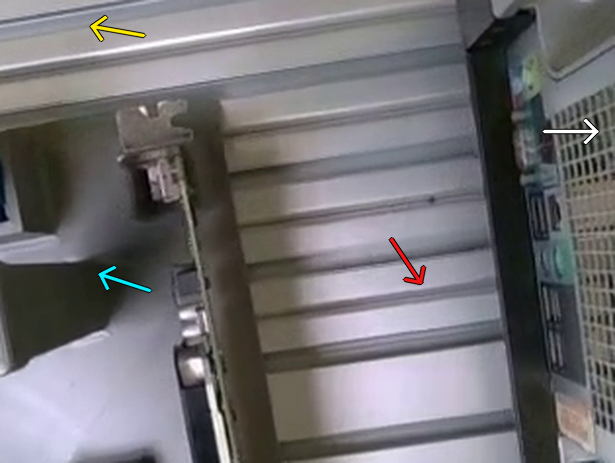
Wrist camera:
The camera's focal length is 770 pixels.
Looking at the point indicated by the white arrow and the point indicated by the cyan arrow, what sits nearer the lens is the point indicated by the white arrow.
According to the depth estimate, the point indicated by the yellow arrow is 334 millimeters from the camera.
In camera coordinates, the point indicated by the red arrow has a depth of 332 millimeters.
